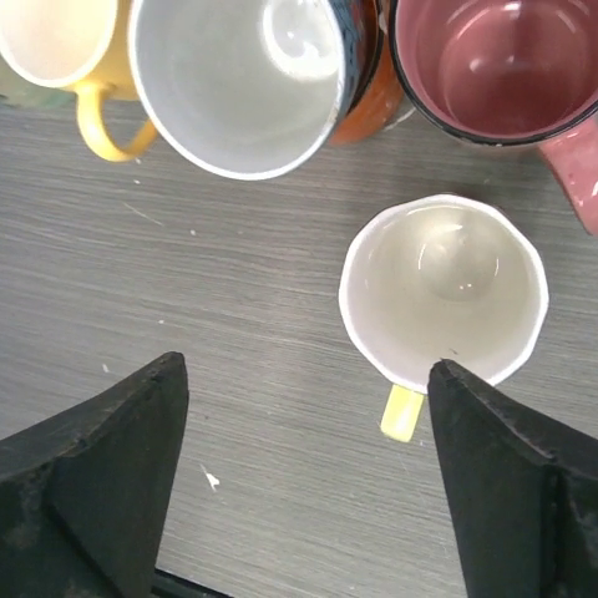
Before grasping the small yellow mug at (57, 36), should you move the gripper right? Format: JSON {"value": false}
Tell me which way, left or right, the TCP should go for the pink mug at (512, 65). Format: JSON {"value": "right"}
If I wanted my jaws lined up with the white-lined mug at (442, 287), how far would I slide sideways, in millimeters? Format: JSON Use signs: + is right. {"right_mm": 78}
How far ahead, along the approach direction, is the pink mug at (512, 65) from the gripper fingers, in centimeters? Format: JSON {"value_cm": 20.1}
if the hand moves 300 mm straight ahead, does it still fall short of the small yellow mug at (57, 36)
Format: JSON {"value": false}
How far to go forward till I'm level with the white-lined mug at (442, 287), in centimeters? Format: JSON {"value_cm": 13.1}
